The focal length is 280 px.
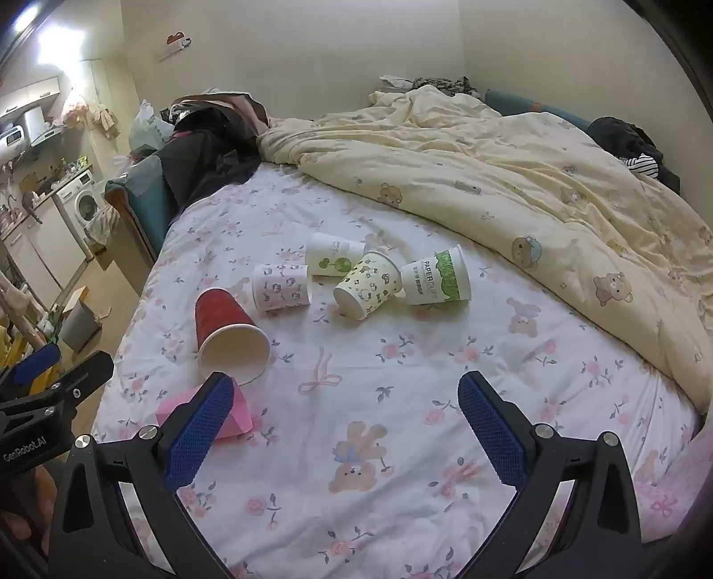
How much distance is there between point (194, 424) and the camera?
0.240ft

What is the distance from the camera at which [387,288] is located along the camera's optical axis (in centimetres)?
33.9

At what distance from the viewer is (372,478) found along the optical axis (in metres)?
0.208

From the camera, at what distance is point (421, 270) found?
325mm

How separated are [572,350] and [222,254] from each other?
59.9 centimetres

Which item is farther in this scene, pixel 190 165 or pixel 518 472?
pixel 190 165

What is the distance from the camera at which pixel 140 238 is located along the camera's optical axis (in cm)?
50.7

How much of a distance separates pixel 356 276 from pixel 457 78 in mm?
1662

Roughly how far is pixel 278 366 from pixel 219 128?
1097 millimetres

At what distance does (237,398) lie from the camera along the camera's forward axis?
10.71 inches

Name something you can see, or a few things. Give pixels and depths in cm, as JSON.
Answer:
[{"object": "bear-print duvet", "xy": [512, 169], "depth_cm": 51.0}]

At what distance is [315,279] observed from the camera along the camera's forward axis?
42.5cm

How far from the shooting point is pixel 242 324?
27.0cm

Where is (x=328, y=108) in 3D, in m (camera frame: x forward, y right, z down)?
(1.290, -0.097, -1.065)

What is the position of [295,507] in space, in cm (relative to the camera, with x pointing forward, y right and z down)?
(19.3, -4.6, 19.4)

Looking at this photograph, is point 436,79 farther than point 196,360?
Yes

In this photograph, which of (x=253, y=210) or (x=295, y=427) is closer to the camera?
(x=295, y=427)

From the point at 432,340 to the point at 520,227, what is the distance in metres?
0.228
